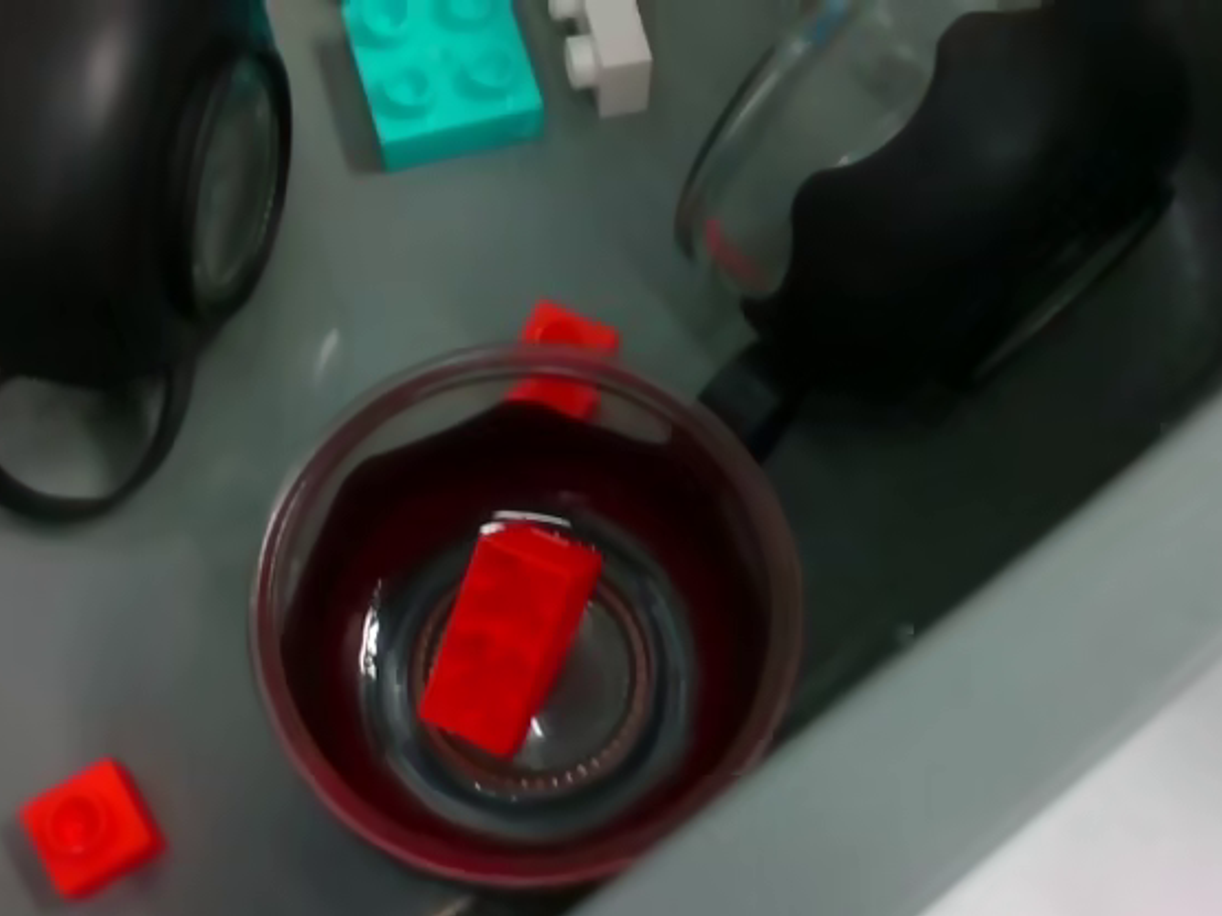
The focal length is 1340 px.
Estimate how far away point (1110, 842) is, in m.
0.226
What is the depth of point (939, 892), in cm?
7.0
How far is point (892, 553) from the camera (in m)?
0.234
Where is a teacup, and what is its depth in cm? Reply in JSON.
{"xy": [527, 628], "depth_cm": 20.9}
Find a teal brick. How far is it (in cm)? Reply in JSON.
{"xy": [445, 80], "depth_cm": 24.9}
